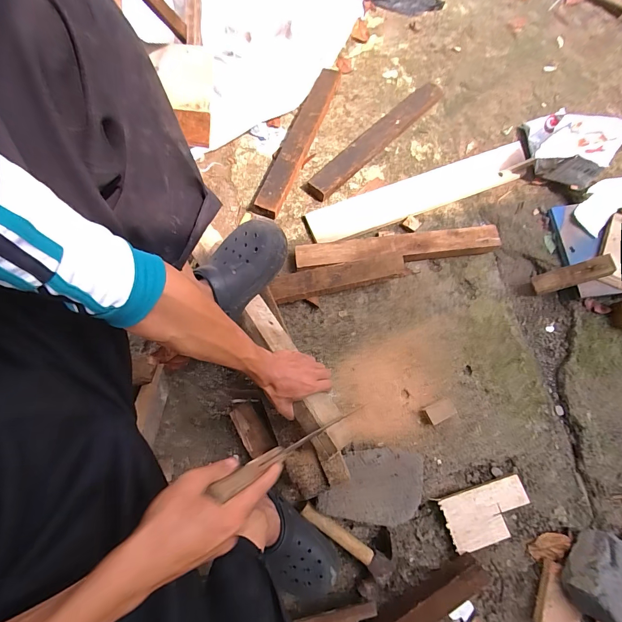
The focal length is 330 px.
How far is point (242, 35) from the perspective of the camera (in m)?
0.954

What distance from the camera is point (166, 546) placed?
0.893ft

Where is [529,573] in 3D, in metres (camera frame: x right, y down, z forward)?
(0.430, 0.518, 0.641)

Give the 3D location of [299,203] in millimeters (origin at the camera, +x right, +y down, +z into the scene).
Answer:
(-32, -288, 881)

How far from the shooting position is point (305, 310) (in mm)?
794

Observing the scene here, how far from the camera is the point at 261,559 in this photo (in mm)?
481

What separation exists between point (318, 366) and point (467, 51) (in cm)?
118.2

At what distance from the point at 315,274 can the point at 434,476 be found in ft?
1.665

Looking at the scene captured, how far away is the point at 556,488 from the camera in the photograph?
690 millimetres

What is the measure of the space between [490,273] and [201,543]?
2.747 feet

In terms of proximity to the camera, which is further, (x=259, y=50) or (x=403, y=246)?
(x=259, y=50)

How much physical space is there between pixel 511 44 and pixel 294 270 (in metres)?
1.078

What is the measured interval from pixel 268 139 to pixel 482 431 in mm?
937

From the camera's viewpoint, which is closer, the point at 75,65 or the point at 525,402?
the point at 75,65

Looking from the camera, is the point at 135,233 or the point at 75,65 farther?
the point at 135,233

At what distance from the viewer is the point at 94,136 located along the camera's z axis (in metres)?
0.270

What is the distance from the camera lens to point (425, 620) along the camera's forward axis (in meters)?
0.562

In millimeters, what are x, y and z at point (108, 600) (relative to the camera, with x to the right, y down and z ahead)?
(-155, 221, 245)

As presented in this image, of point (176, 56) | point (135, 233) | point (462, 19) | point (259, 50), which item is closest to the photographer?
point (135, 233)

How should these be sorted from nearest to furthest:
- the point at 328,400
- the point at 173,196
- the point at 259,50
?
the point at 173,196 → the point at 328,400 → the point at 259,50

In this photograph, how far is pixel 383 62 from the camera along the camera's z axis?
41.32 inches

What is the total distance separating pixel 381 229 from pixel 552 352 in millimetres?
518

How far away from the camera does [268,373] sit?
19.88 inches
